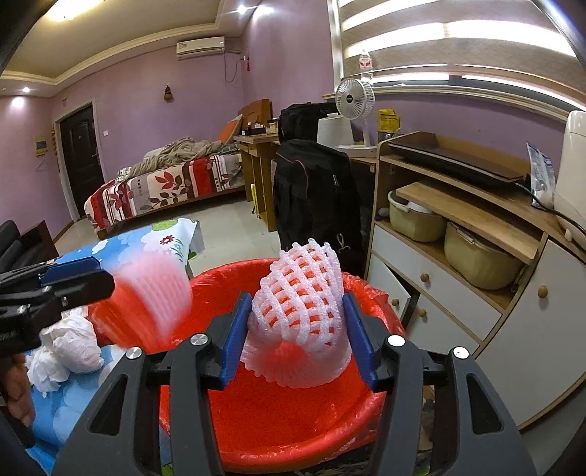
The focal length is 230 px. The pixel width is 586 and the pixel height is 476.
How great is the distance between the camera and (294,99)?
1588 mm

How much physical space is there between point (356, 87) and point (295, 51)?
4.004ft

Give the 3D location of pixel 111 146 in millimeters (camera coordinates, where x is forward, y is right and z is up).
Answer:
(2561, -3024, 1585)

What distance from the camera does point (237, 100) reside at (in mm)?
3092

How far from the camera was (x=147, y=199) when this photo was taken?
194.5 cm

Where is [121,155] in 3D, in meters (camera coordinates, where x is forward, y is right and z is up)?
(2.702, -2.866, 1.437)

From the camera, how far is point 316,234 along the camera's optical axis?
2.499 feet

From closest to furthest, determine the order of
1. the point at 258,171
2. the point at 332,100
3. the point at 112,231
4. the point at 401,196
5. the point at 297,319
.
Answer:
1. the point at 297,319
2. the point at 401,196
3. the point at 332,100
4. the point at 258,171
5. the point at 112,231

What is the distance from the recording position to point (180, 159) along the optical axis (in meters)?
2.50

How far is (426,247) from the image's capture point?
52.8cm

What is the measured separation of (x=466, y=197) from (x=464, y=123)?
1.173 ft

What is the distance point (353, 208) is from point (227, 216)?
1611 millimetres

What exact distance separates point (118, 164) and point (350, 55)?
3.73m

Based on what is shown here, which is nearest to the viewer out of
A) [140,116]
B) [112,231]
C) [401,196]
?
[401,196]

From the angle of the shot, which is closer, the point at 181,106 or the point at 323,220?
the point at 323,220

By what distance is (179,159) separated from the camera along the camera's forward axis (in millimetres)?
2492

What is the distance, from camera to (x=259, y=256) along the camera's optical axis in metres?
1.49

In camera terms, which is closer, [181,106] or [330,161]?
[330,161]

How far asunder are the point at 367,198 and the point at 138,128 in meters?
3.76

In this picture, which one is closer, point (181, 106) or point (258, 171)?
point (258, 171)

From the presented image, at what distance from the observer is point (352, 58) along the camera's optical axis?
910mm

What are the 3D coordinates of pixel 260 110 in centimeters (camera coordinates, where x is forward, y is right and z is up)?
(208.0, -36.4, 139.1)

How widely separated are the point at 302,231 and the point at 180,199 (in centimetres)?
181.0
